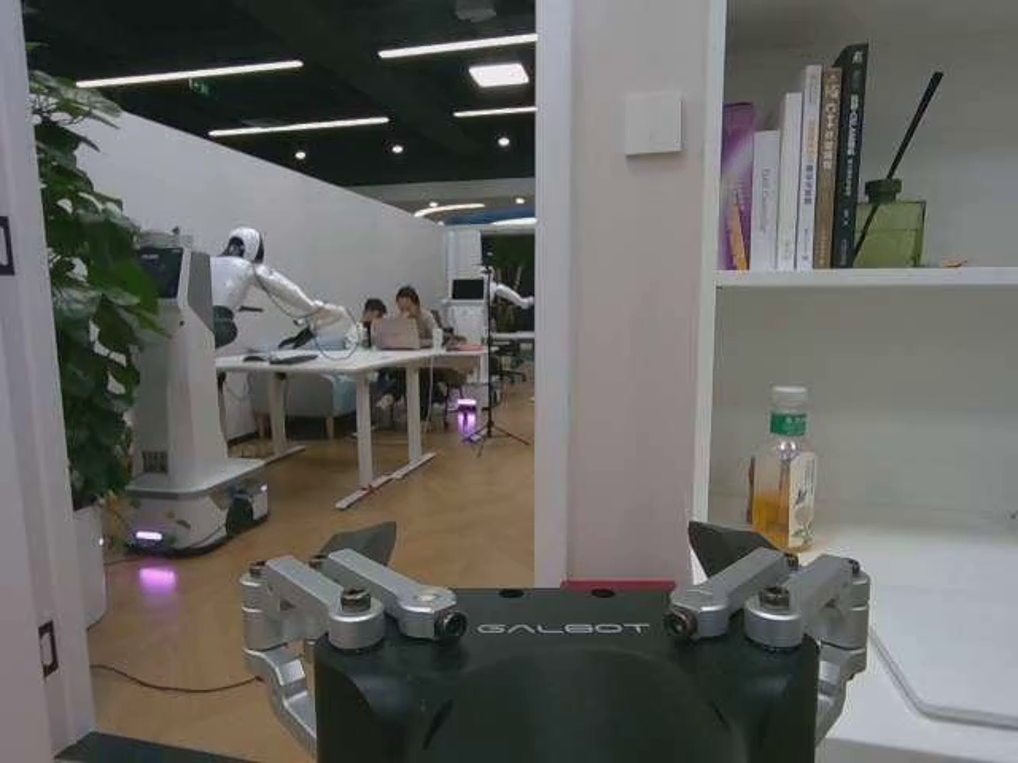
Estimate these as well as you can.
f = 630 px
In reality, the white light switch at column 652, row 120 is 0.084m wide.
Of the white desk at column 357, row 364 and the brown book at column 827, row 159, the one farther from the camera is the white desk.
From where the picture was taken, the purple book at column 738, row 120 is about 0.767m away.
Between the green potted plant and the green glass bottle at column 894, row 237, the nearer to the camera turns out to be the green glass bottle.
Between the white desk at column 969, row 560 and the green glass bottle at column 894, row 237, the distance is 0.410m.
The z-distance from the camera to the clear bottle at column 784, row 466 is 0.753m.
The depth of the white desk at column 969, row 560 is 0.754m.
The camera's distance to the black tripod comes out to 4.880m.
